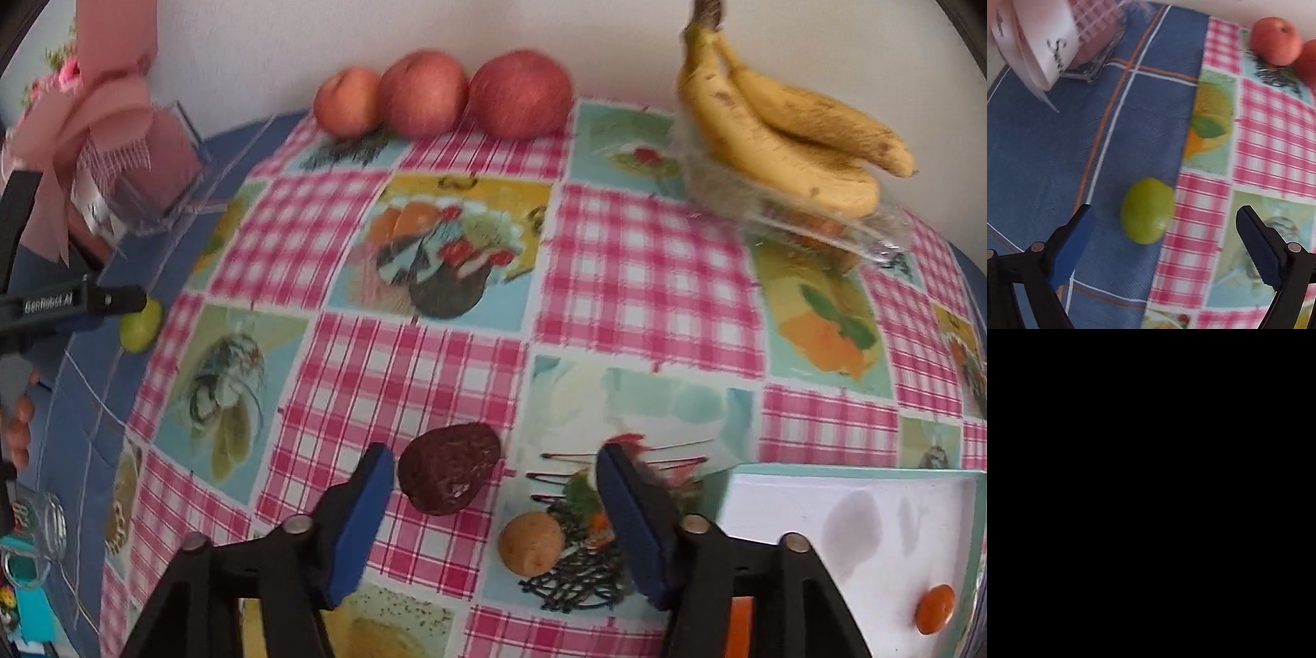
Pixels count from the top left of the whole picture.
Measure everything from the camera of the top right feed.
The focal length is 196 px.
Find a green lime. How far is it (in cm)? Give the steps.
Pixel: (1148, 210)
Opposite edges: (1123, 200), (1169, 221)
Size in the image = √((1169 − 1123)² + (221 − 200)²) = 51 px
True size ≈ 3.6 cm
Depth = focal length × true size ÷ size in the image = 196 × 3.6 ÷ 51 = 13.8 cm
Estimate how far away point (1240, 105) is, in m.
0.193
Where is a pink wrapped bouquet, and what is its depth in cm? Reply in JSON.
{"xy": [1059, 6], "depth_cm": 6.8}
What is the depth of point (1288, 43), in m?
0.183
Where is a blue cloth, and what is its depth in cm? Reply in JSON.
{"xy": [1033, 150], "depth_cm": 16.6}
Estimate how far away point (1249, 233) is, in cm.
8.8
